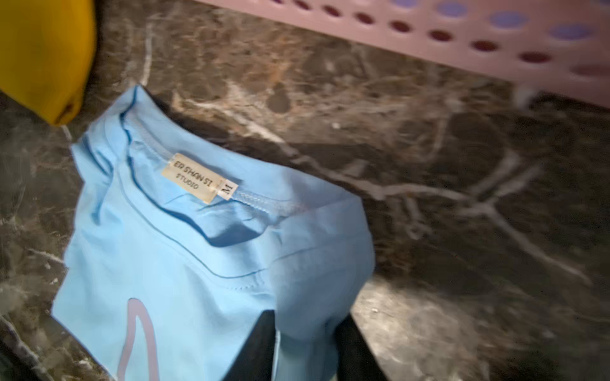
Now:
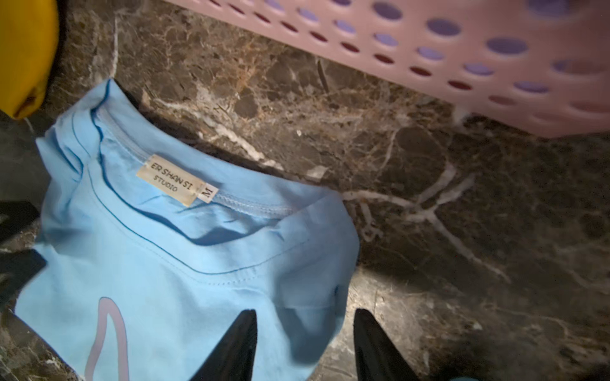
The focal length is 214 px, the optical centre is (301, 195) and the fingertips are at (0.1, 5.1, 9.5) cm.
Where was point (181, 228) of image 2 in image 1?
[201, 226]
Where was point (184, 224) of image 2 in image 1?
[204, 223]
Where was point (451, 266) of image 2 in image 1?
[514, 265]
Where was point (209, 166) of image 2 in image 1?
[229, 162]
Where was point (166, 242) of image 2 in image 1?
[190, 241]
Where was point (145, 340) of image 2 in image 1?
[172, 342]
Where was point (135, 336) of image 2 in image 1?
[162, 338]
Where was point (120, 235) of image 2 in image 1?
[148, 235]
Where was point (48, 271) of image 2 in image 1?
[80, 273]
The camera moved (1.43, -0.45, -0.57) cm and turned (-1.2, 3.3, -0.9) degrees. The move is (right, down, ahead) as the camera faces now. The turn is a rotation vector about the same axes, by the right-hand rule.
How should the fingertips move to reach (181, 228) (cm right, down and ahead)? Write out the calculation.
Same point in image 1: (201, 226)
Lens distortion: small
With the camera's turn undone = (201, 226) rotated by (1.2, -3.3, 0.9) degrees = (185, 221)
Disparity in y = 221 − 228 = -7 px, too small to triangulate
Estimated depth ≈ 13.4 cm
Right of the camera ≈ -7.6 cm
Down from the camera ≈ 1.9 cm
From the fingertips = (right, down, depth) − fingertips = (-7.6, 1.9, 13.4) − (0.1, 5.1, 9.5) = (-7.7, -3.2, 3.9) cm
Would closing now pinch that exact spot? no
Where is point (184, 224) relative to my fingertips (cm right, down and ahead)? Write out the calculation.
Same point in image 1: (204, 223)
Lens distortion: small
With the camera's turn undone = (204, 223) rotated by (1.2, -3.3, 0.9) degrees = (189, 218)
Disparity in y = 218 − 224 = -6 px, too small to triangulate
Estimated depth ≈ 13.4 cm
Right of the camera = (x − centre x) × depth / focal length = (184 − 301) × 13.4 / 214 = -7.3 cm
Down from the camera = (y − centre y) × depth / focal length = (224 − 195) × 13.4 / 214 = 1.8 cm
From the fingertips = (right, down, depth) − fingertips = (-7.3, 1.8, 13.4) − (0.1, 5.1, 9.5) = (-7.4, -3.3, 3.9) cm
Would closing now pinch that exact spot? no
